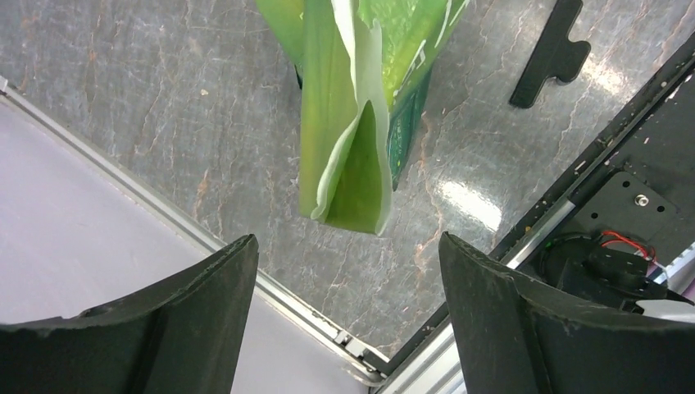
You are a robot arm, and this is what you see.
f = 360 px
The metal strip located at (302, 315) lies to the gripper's left.
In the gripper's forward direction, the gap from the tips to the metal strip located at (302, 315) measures 10 cm.
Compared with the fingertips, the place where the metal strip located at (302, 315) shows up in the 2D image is lower.
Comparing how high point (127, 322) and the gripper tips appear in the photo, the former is lower.
